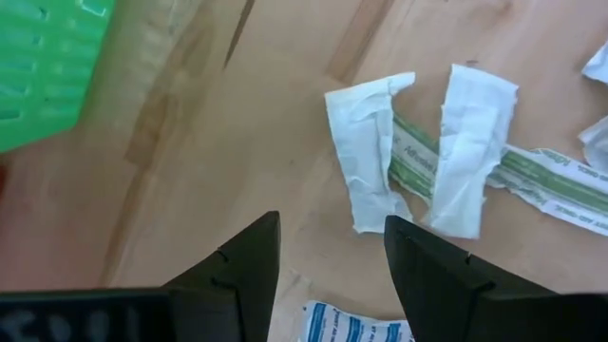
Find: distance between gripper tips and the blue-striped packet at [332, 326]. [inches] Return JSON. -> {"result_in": 1.8}
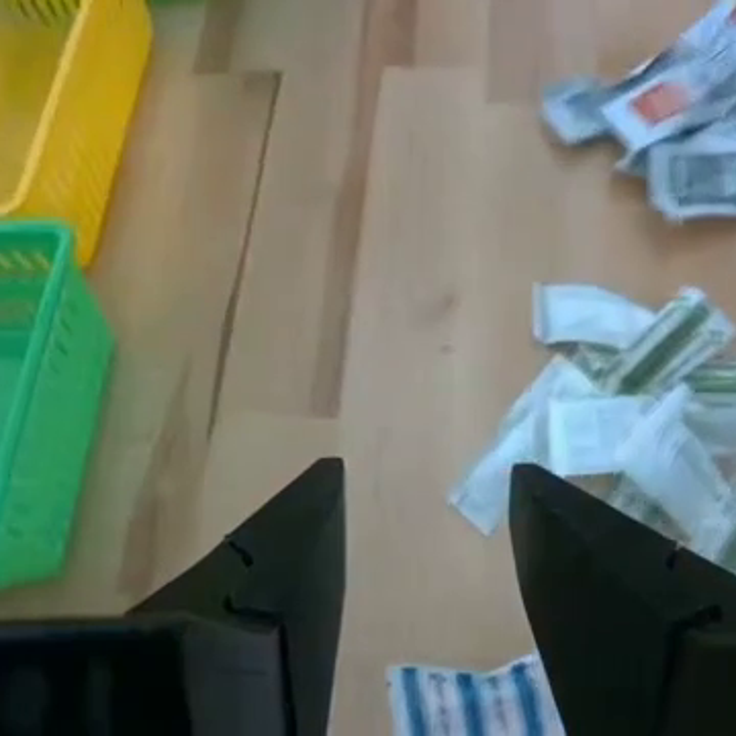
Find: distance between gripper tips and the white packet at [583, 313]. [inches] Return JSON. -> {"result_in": 5.2}
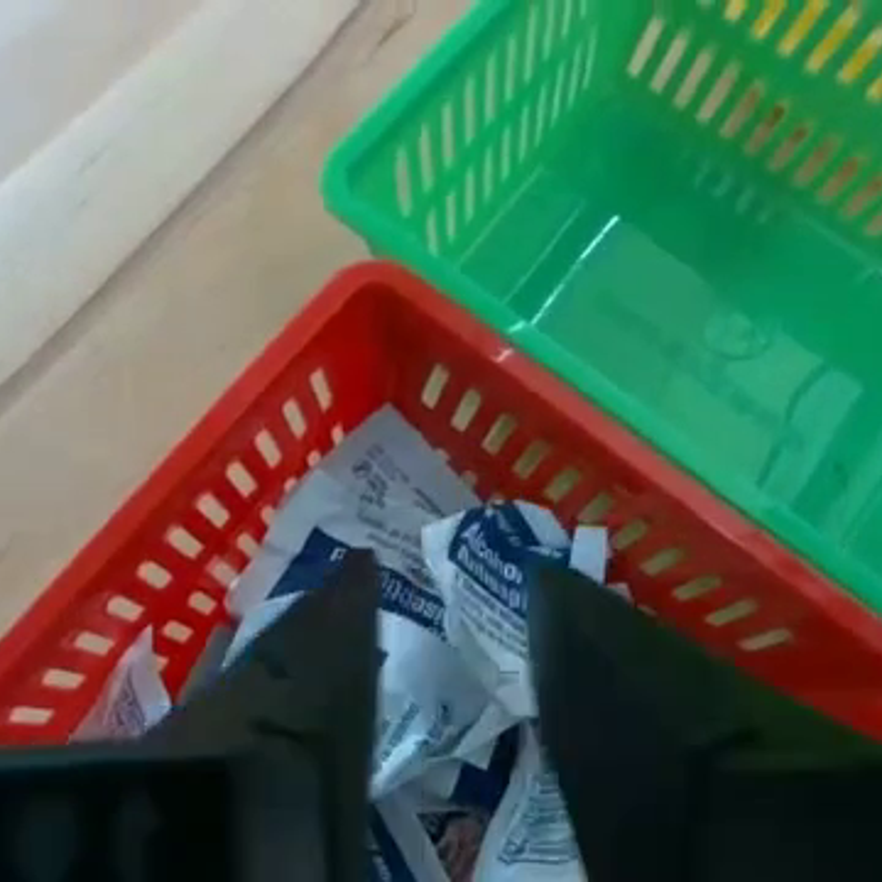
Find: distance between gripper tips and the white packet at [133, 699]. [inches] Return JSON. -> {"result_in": 2.5}
